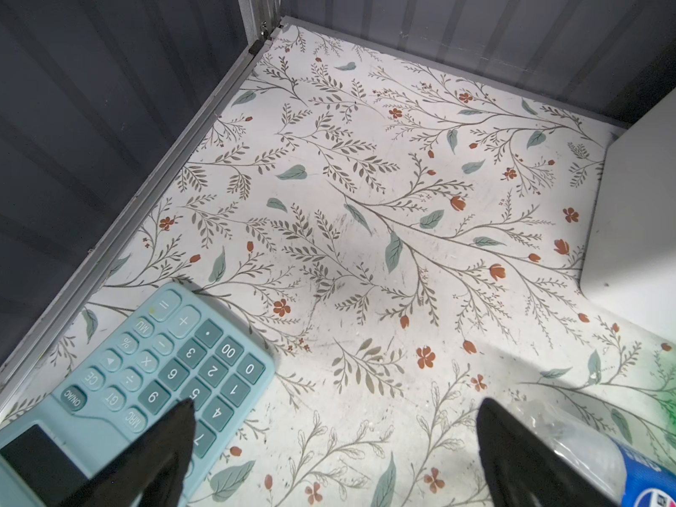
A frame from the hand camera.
Compute the depth of pixel 356,407 in camera coordinates. I need it in inches.

Approximately 9 inches

If you measured straight from pixel 502,129 to pixel 181,425 with a ruler, what would you get in inches?

Approximately 15 inches

Find which of pixel 609,71 and pixel 432,199 lies farther from the camera.

Pixel 609,71

What's the distance to pixel 502,129 from the camera position in inches?

Approximately 13 inches

Of pixel 181,425 and pixel 642,272, which one is farther from the camera?

Pixel 642,272

please estimate depth for pixel 303,459
I need it in inches.

Approximately 8 inches

